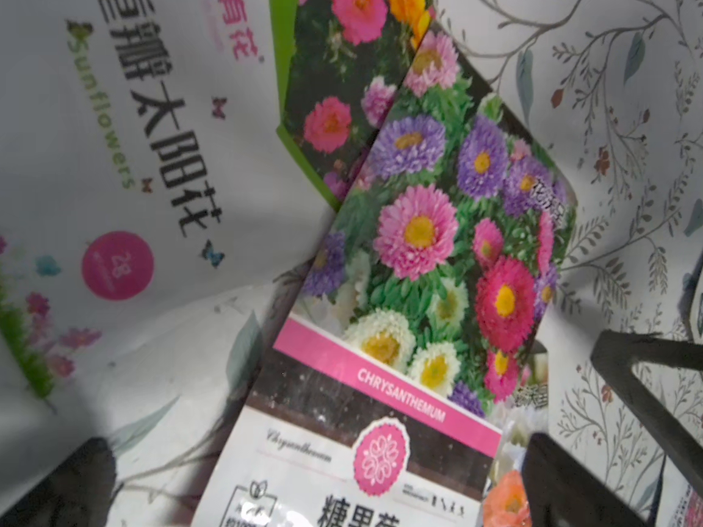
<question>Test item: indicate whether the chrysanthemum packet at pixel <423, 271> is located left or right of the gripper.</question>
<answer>Right</answer>
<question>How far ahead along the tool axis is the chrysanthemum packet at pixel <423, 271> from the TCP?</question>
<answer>Approximately 0.062 metres</answer>
